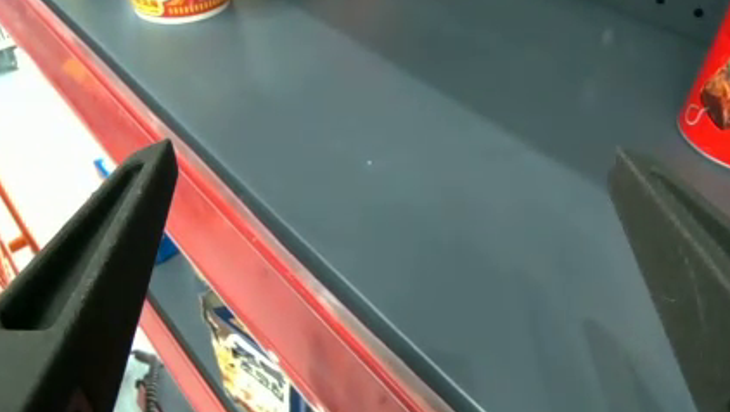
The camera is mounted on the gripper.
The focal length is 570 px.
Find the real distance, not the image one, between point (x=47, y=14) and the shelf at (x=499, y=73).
30.6 centimetres
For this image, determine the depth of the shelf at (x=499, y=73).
33.7 centimetres
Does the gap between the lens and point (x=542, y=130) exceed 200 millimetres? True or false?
true
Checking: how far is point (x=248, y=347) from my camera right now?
50.6 centimetres
